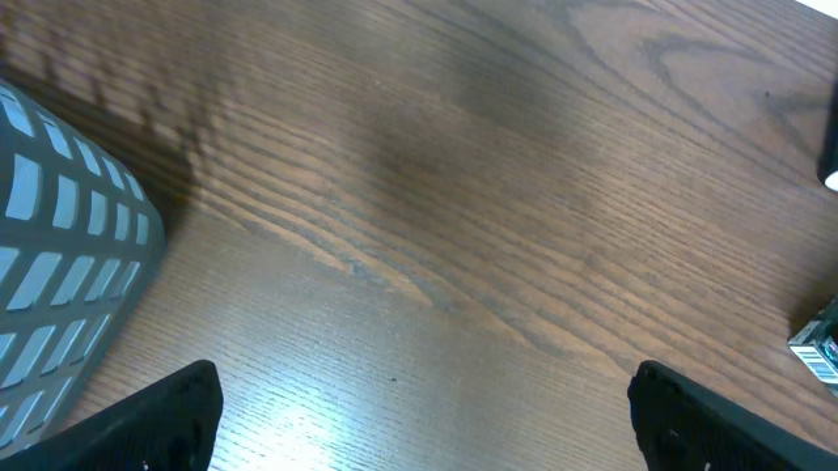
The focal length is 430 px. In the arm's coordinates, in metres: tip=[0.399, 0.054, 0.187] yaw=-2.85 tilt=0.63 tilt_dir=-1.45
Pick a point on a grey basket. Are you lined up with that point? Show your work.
Grey basket: at (83, 241)
Spot straight below the gripper: (385, 333)
Gap right in the picture ≈ -0.137 m
Gap up in the picture ≈ 0.045 m
Picture right, in the arm's axes = (cos(yaw), sin(yaw)) = (cos(-2.85), sin(-2.85)) = (-0.958, -0.287)
Picture up, in the arm's axes = (-sin(yaw), cos(yaw)) = (0.287, -0.958)
Move = gap right * picture right + gap up * picture up = -0.137 * (-0.958, -0.287) + 0.045 * (0.287, -0.958) = (0.144, -0.004) m
Goal = tip + move = (0.399, 0.054) + (0.144, -0.004) = (0.543, 0.050) m
Length of the move = sqrt(0.144^2 + (-0.004)^2) = 0.144 m
Lined up (within 0.02 m)? 0.144 >= 0.02, so no
